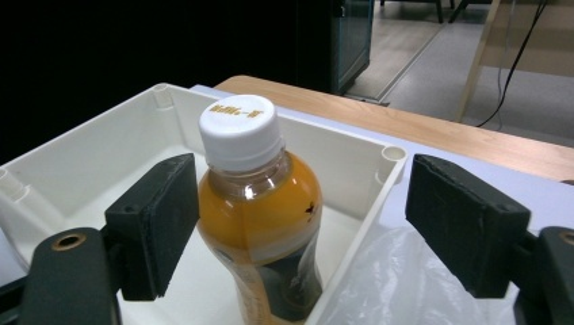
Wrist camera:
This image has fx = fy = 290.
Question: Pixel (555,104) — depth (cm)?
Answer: approx. 152.4 centimeters

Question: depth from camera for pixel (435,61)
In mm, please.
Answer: approx. 2063 millimeters

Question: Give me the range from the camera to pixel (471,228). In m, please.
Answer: approx. 0.074 meters

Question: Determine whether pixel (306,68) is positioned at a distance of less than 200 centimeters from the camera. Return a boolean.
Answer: true

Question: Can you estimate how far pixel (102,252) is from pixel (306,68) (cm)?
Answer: approx. 143.9 centimeters

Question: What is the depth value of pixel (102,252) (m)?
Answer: approx. 0.060 meters

